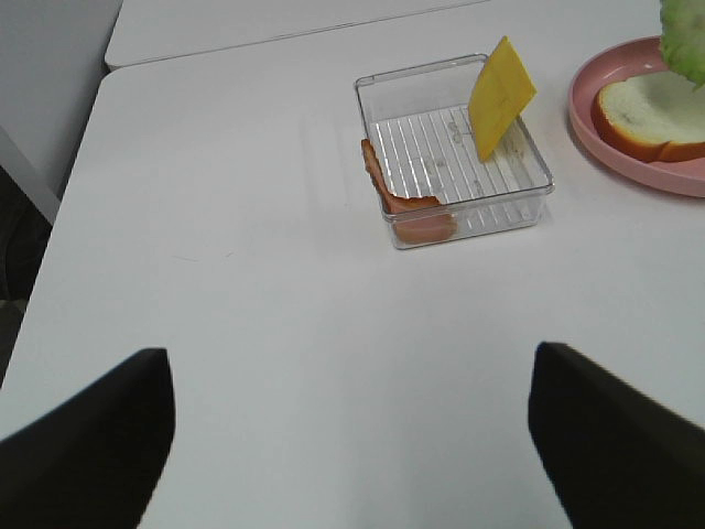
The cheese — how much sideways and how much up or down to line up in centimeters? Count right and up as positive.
[14.0, 2.4]

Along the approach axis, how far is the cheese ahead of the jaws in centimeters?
39.5

